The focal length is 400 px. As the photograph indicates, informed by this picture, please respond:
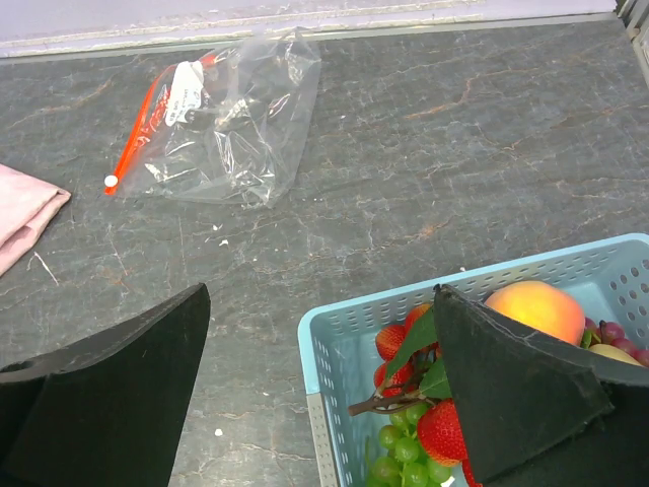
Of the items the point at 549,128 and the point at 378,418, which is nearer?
the point at 378,418

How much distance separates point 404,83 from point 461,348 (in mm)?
491

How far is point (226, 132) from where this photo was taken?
0.520 meters

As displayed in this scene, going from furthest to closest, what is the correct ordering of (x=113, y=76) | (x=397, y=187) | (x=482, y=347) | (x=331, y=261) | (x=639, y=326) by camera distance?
(x=113, y=76) > (x=397, y=187) > (x=331, y=261) > (x=639, y=326) > (x=482, y=347)

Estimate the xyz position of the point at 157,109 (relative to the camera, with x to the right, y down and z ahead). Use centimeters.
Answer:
(-22.5, -18.3, 53.0)

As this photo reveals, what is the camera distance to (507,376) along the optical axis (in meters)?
0.090

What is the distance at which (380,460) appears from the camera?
1.028ft

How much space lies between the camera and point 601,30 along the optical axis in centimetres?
52.7

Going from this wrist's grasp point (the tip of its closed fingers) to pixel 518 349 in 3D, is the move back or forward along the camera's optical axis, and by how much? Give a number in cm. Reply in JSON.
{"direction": "back", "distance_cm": 6.4}

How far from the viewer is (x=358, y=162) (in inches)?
19.17

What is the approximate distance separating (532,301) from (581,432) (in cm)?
27.0

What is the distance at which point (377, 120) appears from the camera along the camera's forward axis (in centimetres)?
51.3

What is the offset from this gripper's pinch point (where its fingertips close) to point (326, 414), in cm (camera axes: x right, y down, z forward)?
(0.3, 10.8, 14.2)

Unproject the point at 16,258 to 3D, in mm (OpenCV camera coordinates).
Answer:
(-386, 17, 492)

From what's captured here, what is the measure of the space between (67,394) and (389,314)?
30.6cm

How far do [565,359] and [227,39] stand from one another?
690mm

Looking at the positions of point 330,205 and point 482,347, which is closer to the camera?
point 482,347

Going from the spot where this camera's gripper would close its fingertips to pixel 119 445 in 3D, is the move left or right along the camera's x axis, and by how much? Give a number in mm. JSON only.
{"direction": "left", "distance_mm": 42}

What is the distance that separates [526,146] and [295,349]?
0.352 metres

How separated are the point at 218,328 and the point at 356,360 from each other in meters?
0.149

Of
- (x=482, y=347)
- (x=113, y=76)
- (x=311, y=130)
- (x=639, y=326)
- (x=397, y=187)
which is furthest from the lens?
(x=113, y=76)

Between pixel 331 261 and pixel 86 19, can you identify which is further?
pixel 86 19

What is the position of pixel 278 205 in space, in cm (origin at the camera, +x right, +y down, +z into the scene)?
(-5.5, -4.7, 47.6)

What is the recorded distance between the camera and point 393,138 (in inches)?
19.50

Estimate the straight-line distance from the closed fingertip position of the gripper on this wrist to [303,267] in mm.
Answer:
285

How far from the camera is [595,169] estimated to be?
1.429ft

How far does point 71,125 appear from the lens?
1.962 feet
